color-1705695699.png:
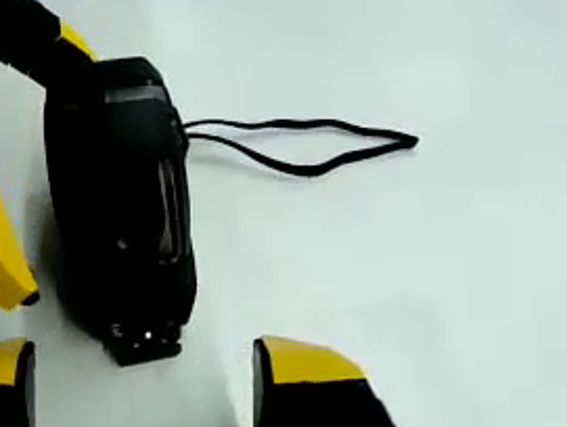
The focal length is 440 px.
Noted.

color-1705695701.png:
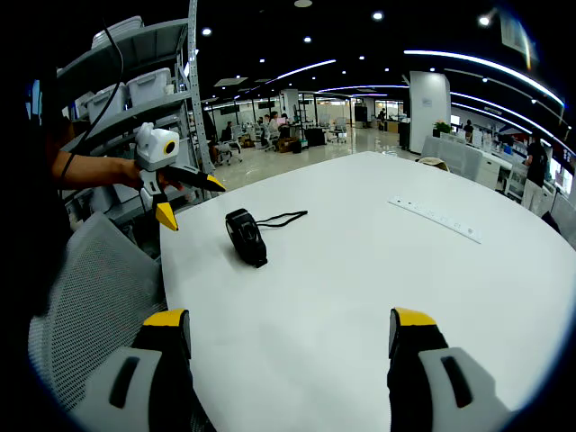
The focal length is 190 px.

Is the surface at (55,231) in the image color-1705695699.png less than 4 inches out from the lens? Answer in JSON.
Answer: {"answer": false}
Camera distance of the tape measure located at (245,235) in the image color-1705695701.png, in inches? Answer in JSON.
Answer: {"answer_in": 12.4}
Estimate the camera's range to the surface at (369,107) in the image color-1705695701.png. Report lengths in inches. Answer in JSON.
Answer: {"answer_in": 221.9}
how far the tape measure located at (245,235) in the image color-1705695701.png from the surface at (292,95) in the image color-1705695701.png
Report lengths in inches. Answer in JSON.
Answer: {"answer_in": 274.4}
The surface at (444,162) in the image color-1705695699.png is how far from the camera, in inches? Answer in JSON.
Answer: {"answer_in": 10.7}
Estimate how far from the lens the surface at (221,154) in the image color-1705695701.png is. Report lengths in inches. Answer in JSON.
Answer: {"answer_in": 181.2}
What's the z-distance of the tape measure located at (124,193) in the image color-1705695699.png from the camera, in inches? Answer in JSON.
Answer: {"answer_in": 5.0}
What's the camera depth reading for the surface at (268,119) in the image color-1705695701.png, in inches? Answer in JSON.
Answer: {"answer_in": 220.8}
